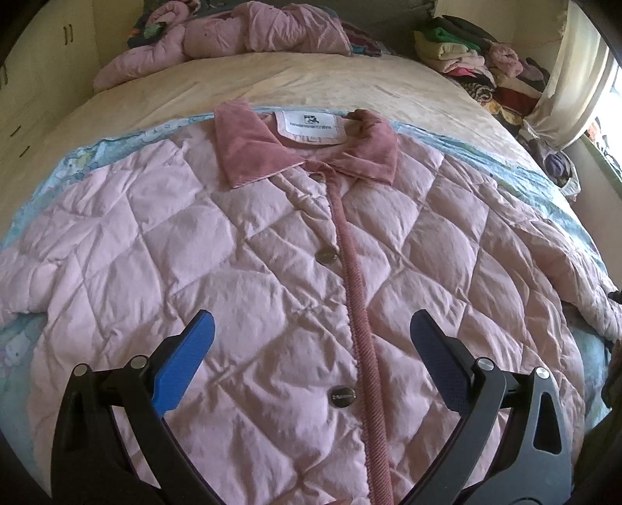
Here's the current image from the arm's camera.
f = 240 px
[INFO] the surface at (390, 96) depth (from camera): 49.8 centimeters
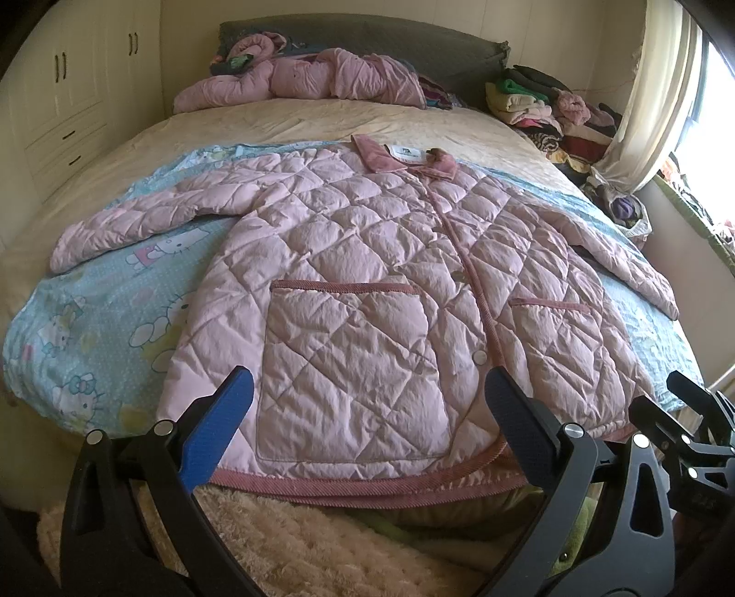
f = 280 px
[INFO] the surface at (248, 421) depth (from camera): 18.2 centimeters
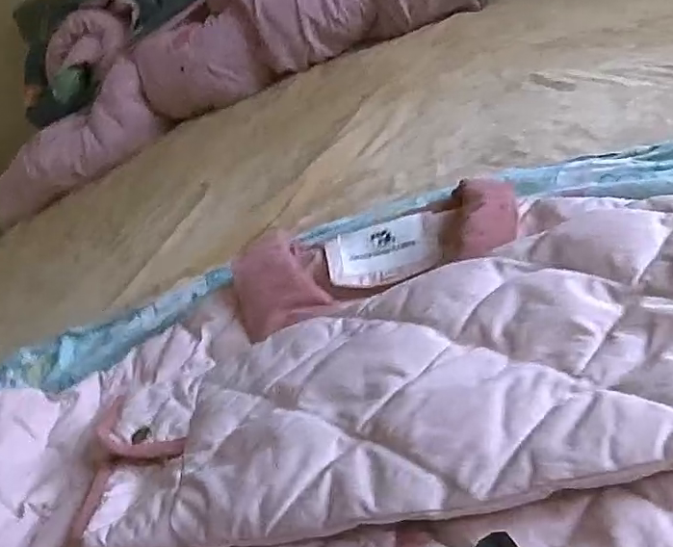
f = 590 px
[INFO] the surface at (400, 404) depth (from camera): 28.1 centimeters
